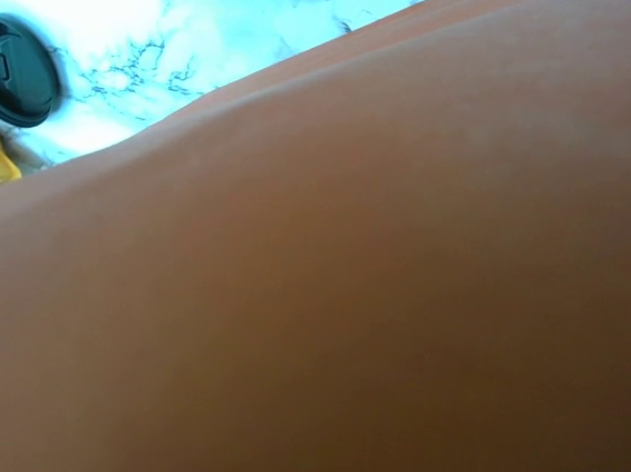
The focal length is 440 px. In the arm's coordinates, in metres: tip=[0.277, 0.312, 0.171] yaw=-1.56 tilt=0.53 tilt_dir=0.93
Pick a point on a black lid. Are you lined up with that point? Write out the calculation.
Black lid: at (7, 68)
Going straight down, the gripper lands at: (380, 122)
Gap right in the picture ≈ -0.313 m
Gap up in the picture ≈ 0.008 m
Picture right, in the arm's axes = (cos(yaw), sin(yaw)) = (cos(-1.56), sin(-1.56)) = (0.011, -1.000)
Picture up, in the arm's axes = (-sin(yaw), cos(yaw)) = (1.000, 0.011)
Move = gap right · picture right + gap up · picture up = -0.313 · (0.011, -1.000) + 0.008 · (1.000, 0.011) = (0.005, 0.313) m
New position = tip + move = (0.277, 0.312) + (0.005, 0.313) = (0.282, 0.625) m
Distance to move = √(0.005² + 0.313²) = 0.313 m
Lined up (within 0.02 m)? 0.313 ≥ 0.02, so no
